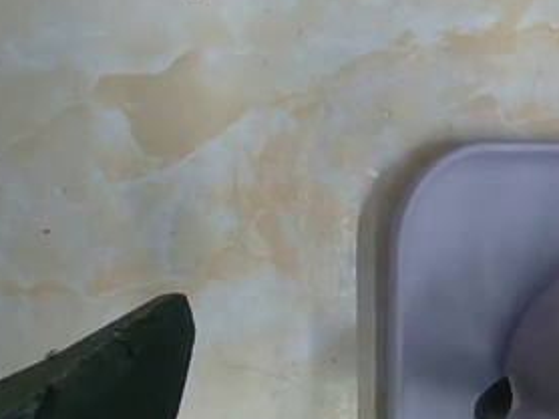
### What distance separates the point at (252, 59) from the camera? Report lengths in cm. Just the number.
24.1

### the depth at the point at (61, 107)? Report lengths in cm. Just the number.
22.7

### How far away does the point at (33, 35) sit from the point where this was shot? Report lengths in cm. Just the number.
22.4

